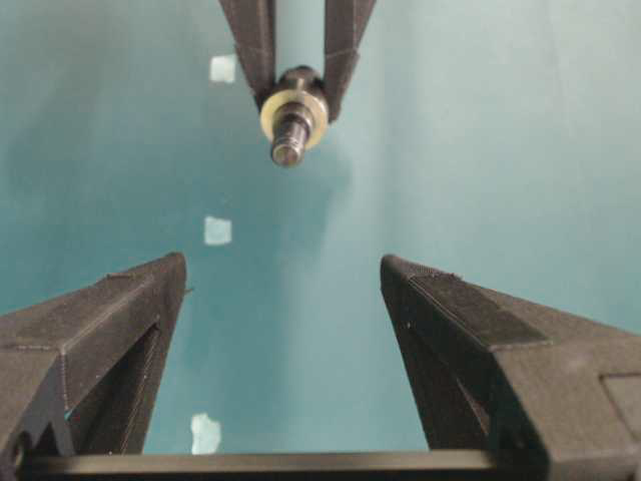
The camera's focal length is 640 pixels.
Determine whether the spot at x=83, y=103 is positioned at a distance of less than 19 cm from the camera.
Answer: No
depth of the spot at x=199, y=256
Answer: About 29.6 cm
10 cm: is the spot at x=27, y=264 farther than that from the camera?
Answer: Yes
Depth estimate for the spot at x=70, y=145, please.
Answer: About 30.2 cm
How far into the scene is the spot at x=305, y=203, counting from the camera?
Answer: About 31.3 cm
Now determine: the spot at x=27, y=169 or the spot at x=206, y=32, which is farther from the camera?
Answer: The spot at x=206, y=32
